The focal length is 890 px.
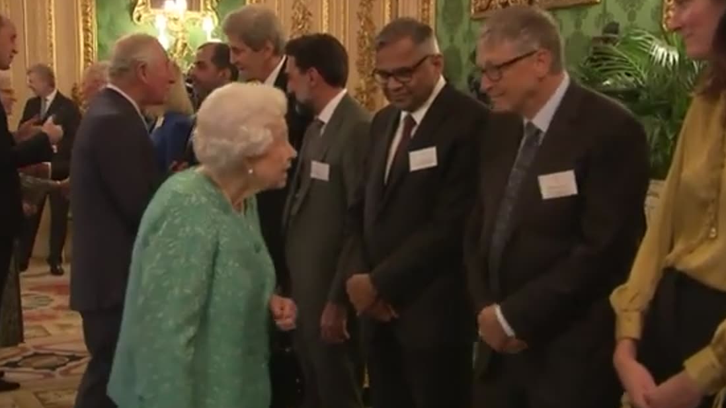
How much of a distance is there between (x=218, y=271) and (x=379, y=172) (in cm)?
91

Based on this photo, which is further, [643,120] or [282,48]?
[643,120]

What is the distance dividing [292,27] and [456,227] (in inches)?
248

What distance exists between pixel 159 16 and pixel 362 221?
21.3 feet

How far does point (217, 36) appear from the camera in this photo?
8.98 m

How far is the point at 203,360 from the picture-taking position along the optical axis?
1.98 metres

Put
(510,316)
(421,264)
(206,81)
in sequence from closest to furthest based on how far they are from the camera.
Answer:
(510,316)
(421,264)
(206,81)

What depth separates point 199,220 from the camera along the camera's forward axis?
195 centimetres

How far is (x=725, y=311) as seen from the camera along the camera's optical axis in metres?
1.63

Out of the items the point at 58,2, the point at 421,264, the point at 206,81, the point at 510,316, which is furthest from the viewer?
the point at 58,2

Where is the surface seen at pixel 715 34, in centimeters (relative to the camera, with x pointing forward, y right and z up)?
(161, 64, 31)

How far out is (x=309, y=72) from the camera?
121 inches

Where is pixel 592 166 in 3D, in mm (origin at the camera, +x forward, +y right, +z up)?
(2123, 546, 88)

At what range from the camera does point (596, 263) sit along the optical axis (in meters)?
2.10

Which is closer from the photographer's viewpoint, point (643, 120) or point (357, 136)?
point (357, 136)

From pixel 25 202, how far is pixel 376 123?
367cm

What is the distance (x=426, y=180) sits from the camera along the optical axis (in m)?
2.63

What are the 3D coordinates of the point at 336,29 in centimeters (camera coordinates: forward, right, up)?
(879, -26, 172)

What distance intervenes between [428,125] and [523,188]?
514 millimetres

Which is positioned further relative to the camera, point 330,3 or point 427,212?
point 330,3

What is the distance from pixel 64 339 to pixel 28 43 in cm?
372

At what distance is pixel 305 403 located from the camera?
3.17 meters

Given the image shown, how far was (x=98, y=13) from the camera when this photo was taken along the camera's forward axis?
8588mm
